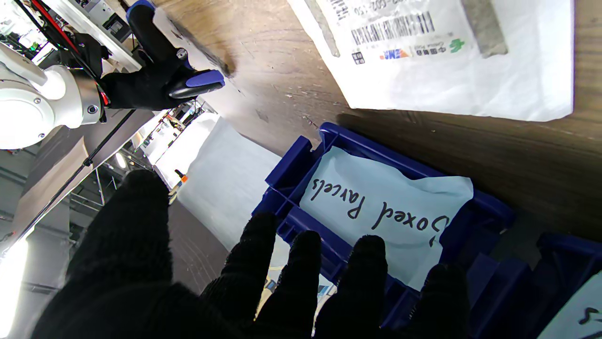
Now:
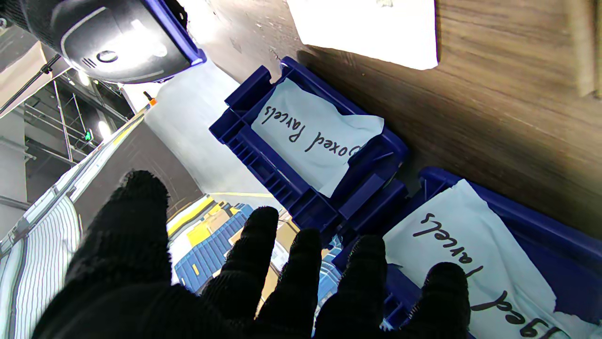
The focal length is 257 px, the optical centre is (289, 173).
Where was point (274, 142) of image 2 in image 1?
[330, 221]
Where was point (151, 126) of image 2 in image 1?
[184, 203]
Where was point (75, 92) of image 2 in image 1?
[114, 175]
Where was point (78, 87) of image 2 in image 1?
[116, 170]
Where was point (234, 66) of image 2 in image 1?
[262, 135]
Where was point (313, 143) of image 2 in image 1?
[380, 217]
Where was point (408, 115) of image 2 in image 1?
[509, 171]
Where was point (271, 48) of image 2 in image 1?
[304, 115]
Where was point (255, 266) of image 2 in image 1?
on the gripper
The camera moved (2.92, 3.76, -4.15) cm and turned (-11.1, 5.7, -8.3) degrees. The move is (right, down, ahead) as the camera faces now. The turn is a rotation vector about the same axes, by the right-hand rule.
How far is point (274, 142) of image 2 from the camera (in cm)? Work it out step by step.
Same point in image 1: (330, 221)
Lens distortion: small
Without the rotation = (330, 221) rotated by (11.1, -5.7, 8.3) degrees = (300, 174)
Shift in y = 174 - 142 = 32 px
Pixels from centre = 174 - 173 = 1 px
Depth = (focal length * move down - pixels from centre * move ahead) / shift = (257 * 3.76 - 1 * (-4.15)) / 32 = (966.32 - (-4.15)) / 32 = 970.47 / 32 = 30.3 cm
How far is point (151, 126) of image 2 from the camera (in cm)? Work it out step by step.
Same point in image 1: (184, 203)
Lens distortion: small
Without the rotation = (184, 203) rotated by (11.1, -5.7, 8.3) degrees = (153, 135)
Shift in y = 135 - 126 = 9 px, too small to triangulate
Depth by eye ≈ 89.8 cm
